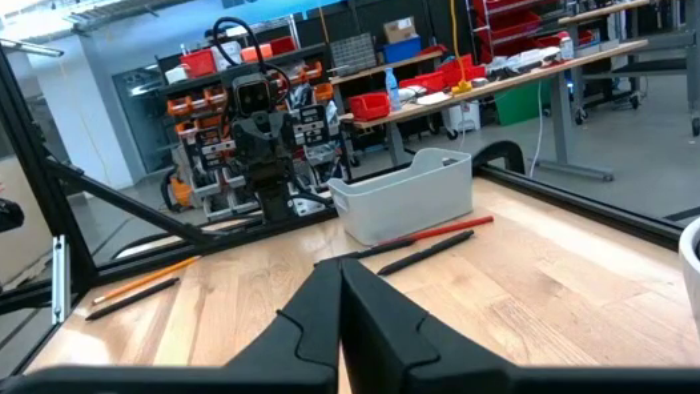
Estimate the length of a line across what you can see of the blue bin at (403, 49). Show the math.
Physical span ≈ 37.7 cm
Edges: (384, 55), (420, 45)
Span in the image = √((420 - 384)² + (55 - 45)²) = 37 px
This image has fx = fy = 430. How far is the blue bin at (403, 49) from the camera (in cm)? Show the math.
Distance = focal length × physical span / span in the image = 430 × 37.7 / 37 = 438.1 cm
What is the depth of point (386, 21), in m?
4.455
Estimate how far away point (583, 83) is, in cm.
390.9
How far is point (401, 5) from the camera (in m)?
4.456
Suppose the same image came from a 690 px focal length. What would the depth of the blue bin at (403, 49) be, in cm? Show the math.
Distance = focal length × physical span / span in the image = 690 × 37.7 / 37 = 703.1 cm
